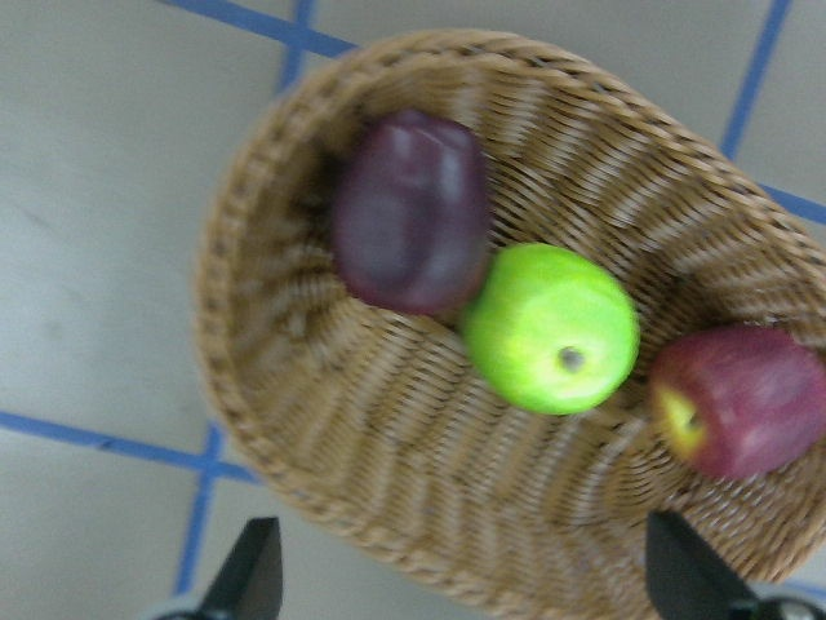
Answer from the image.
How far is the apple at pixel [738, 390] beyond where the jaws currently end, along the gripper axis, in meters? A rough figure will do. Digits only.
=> 0.13
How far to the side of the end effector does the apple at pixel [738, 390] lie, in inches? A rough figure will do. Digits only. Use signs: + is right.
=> 6
